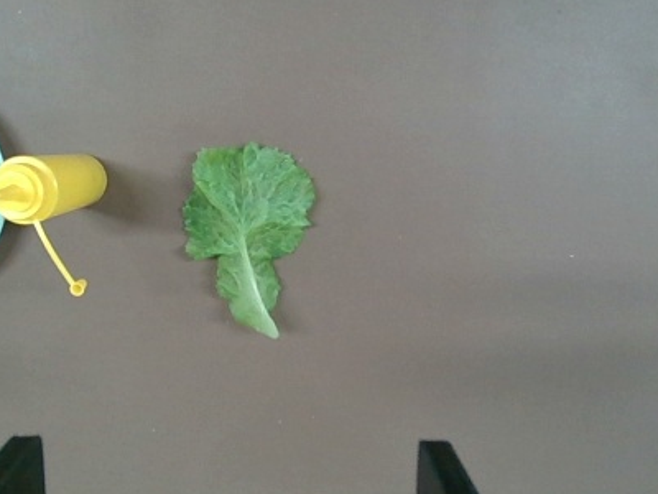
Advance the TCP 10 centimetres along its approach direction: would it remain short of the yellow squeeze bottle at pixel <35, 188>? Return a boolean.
true
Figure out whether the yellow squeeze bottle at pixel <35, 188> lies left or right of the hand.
left
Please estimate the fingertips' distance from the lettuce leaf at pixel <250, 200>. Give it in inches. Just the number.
16.1
